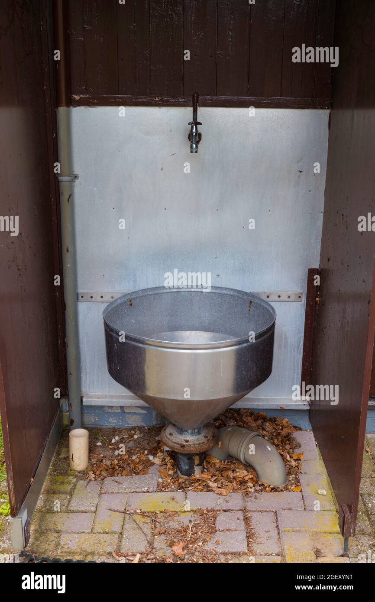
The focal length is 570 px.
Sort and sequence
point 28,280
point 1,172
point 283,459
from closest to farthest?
point 1,172, point 28,280, point 283,459

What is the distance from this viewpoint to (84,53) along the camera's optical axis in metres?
3.48

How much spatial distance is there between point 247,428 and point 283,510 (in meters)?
0.76

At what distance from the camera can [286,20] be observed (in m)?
3.43

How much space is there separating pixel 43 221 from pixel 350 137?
6.11 ft

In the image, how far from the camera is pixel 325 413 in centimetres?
366

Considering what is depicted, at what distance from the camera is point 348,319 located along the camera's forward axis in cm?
313

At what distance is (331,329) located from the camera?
3.51 m

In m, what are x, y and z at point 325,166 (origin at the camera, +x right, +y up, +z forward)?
(0.89, 0.86, 3.66)

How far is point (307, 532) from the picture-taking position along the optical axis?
10.3 ft

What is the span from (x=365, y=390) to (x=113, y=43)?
98.1 inches

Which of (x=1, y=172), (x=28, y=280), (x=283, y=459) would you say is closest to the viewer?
(x=1, y=172)

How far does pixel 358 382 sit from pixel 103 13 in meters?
2.60

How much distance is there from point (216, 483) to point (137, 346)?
1.14m

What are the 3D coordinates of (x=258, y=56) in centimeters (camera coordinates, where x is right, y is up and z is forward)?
(44, 149, 348)

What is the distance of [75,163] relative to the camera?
12.0 feet

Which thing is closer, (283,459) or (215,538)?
(215,538)

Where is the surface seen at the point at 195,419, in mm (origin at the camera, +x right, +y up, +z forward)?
(48, -673, 3227)

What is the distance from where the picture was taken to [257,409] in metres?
4.15

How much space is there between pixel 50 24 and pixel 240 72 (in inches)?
46.1

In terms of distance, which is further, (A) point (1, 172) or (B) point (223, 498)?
(B) point (223, 498)

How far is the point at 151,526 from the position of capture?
3186 mm
